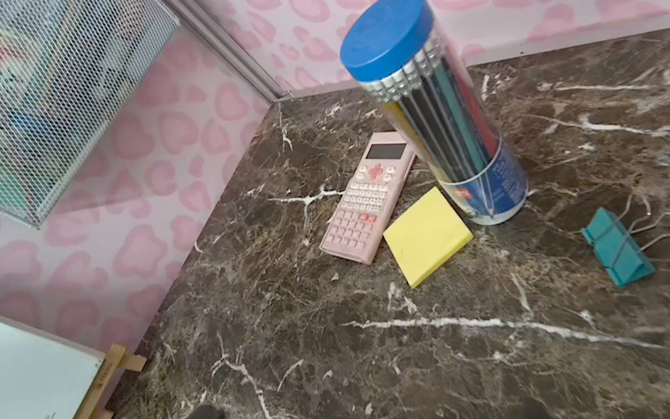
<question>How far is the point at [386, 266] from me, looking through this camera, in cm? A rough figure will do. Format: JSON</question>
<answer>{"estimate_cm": 44}</answer>
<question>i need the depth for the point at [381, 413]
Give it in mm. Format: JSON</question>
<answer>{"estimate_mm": 368}</answer>
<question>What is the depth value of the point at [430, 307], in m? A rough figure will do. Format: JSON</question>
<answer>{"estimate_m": 0.38}</answer>
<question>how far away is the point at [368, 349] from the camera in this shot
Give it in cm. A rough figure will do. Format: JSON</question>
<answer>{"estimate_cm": 41}</answer>
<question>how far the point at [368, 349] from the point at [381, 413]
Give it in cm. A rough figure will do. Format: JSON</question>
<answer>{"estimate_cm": 6}</answer>
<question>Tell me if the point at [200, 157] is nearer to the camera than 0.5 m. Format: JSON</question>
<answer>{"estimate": false}</answer>
